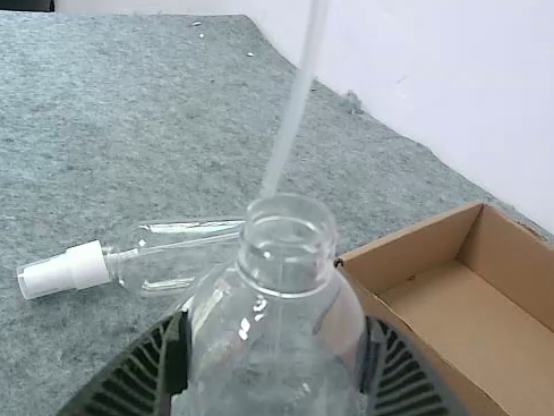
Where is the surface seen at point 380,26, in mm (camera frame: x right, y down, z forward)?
(114, -200, 573)

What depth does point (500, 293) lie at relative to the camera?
14.48 inches

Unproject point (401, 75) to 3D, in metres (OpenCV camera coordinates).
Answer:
(0.136, -0.145, 0.564)

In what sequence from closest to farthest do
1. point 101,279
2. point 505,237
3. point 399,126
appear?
point 101,279, point 505,237, point 399,126

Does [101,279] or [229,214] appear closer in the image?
[101,279]

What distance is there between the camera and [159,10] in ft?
2.961

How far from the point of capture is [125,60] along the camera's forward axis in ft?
1.811

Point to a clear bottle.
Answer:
(274, 315)

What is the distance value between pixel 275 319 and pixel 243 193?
285 millimetres

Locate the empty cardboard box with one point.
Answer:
(508, 337)

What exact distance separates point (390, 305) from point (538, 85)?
0.273 meters

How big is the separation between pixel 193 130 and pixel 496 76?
0.290m

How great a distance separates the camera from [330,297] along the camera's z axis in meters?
0.119

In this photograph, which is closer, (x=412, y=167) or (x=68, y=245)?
(x=68, y=245)

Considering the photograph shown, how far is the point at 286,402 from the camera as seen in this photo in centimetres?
11.9

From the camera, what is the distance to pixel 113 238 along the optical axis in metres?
0.318

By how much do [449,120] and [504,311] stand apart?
0.243m

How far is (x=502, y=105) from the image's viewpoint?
0.490 meters

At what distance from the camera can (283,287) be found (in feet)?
0.377
